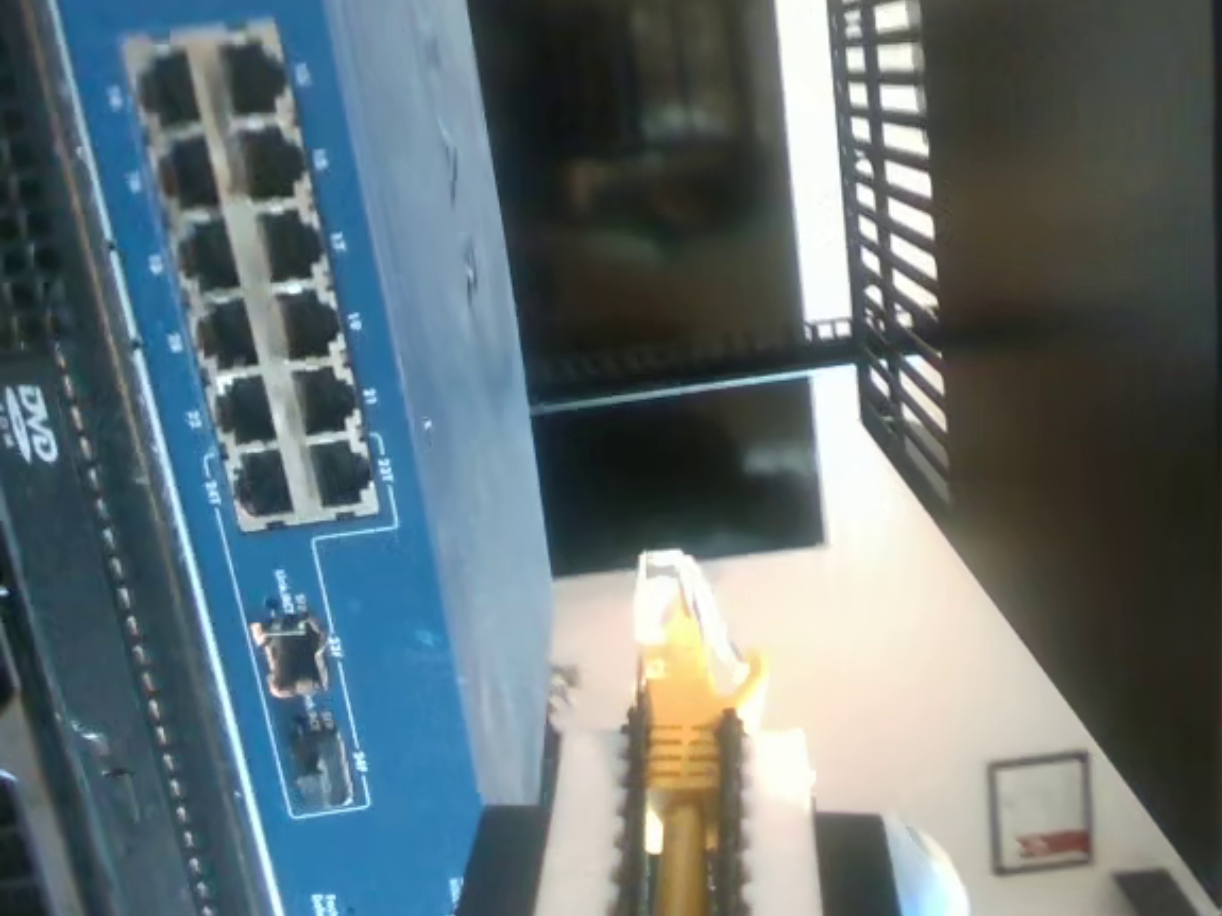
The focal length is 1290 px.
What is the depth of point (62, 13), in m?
0.21
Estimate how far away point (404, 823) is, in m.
0.27
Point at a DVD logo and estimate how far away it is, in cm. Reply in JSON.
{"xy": [26, 406], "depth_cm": 22.3}
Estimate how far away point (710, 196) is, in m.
0.92
